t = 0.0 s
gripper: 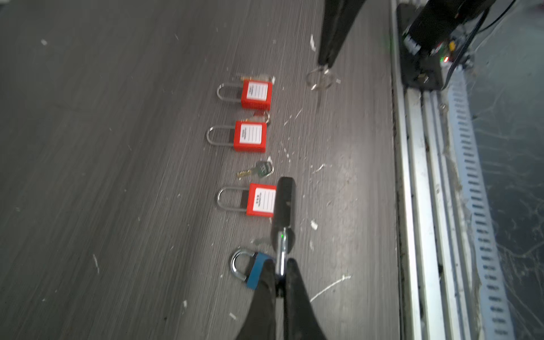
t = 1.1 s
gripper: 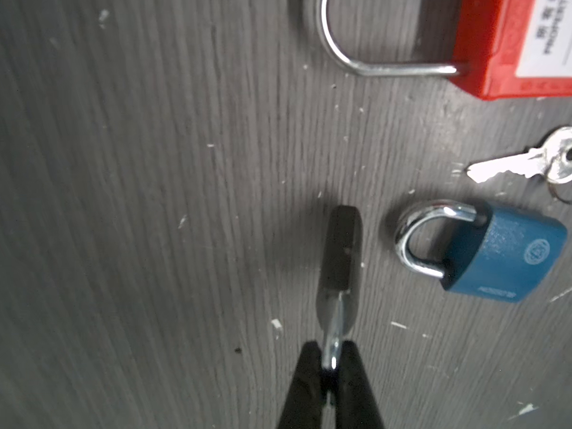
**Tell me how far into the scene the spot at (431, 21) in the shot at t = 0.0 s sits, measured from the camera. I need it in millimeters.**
311 millimetres.

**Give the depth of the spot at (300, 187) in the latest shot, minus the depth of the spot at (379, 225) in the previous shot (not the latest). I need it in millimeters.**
-156 millimetres.

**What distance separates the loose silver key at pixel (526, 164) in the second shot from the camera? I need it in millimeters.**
103 millimetres.

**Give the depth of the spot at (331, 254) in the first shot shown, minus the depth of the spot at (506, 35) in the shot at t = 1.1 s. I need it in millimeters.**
185 millimetres.

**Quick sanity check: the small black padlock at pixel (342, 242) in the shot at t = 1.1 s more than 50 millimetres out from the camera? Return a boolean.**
True

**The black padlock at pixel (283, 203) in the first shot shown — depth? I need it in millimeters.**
93 millimetres.

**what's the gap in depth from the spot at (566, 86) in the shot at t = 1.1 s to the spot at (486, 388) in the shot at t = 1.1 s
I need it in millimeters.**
112 millimetres.

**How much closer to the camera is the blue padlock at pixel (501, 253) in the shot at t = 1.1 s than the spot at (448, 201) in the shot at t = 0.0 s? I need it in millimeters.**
171 millimetres.

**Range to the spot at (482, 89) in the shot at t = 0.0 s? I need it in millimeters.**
348 millimetres.

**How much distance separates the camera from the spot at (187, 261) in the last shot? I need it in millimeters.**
130 millimetres.

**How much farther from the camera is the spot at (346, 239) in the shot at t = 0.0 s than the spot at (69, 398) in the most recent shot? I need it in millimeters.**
83 millimetres.

